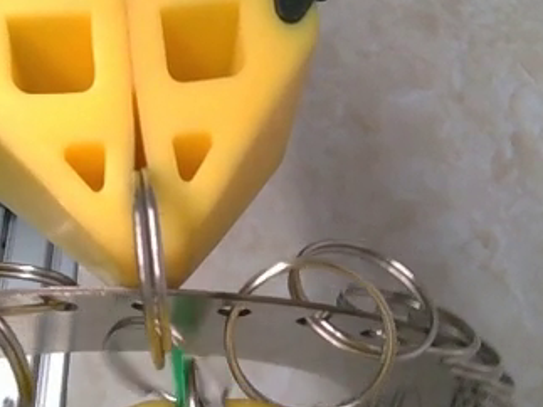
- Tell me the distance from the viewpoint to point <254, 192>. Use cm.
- 9.5 centimeters
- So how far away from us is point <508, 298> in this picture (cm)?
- 42.6 centimeters
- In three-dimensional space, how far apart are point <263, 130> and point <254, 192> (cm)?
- 1.3 centimeters
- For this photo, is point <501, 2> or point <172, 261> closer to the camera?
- Point <172, 261>
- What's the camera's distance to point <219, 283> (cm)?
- 39.9 centimeters
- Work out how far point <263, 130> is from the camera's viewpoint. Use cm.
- 8.5 centimeters
